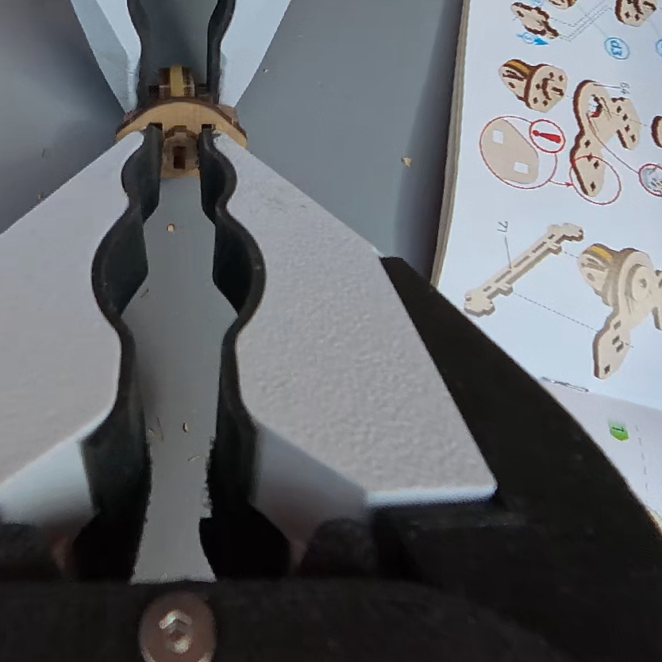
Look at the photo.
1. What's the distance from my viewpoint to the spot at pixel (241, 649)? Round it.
~2 inches
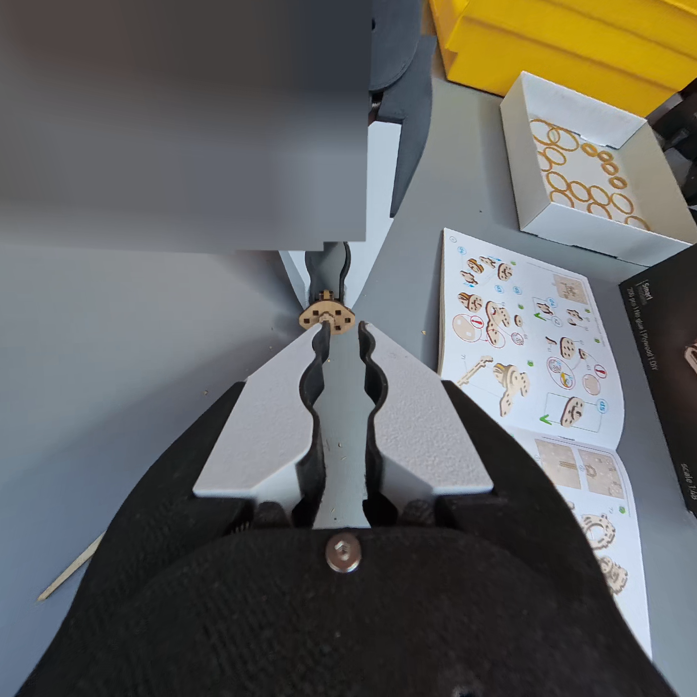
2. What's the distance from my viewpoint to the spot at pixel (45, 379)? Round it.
~6 inches
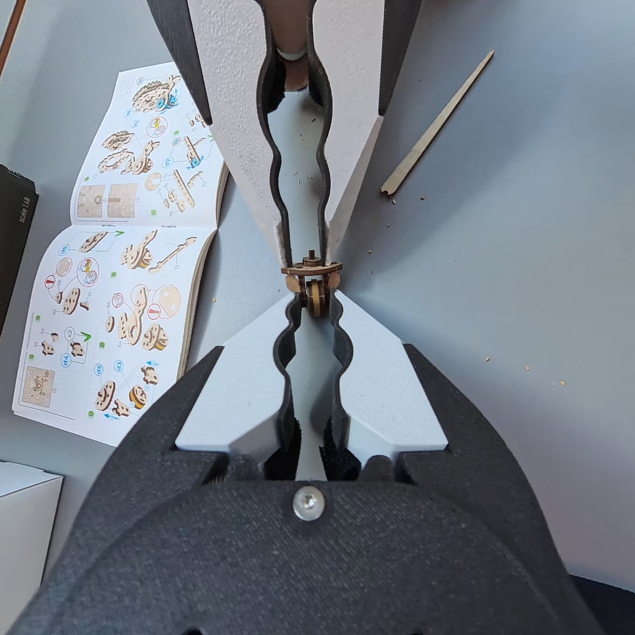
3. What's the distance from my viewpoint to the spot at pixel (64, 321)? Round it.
~8 inches
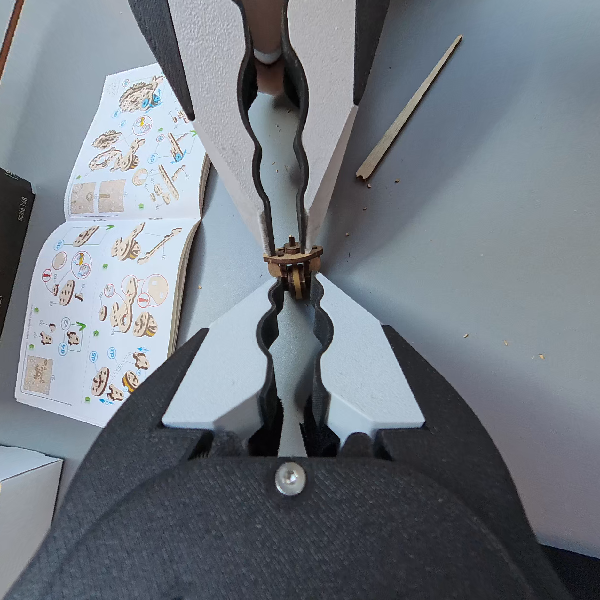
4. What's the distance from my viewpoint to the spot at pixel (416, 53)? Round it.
~7 inches
